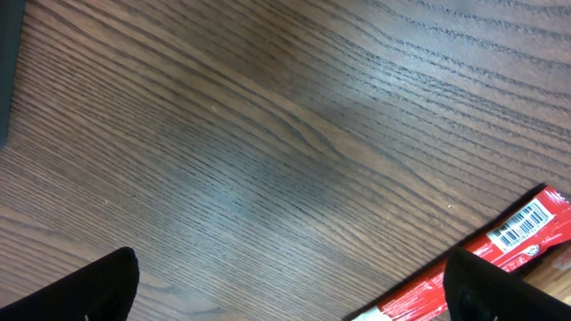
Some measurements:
(1) Relative to where the hand is now, is the red stick packet seen at x=533, y=230 left or right? Tell me briefly.
Solution: Right, no doubt.
(2) What advance is still needed to bring the fingertips level with the red stick packet seen at x=533, y=230? Tell me briefly.
Solution: 5.9 centimeters.
